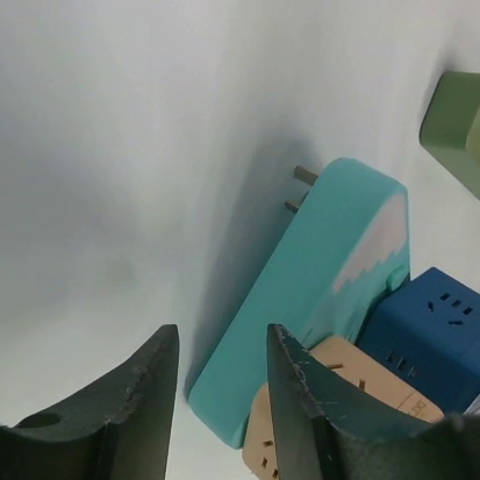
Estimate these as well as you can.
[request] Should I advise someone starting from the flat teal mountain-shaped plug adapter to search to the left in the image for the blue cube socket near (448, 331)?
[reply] no
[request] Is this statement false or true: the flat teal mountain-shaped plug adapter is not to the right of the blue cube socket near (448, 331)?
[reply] true
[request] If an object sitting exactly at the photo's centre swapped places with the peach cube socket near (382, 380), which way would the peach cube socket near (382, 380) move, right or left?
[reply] left
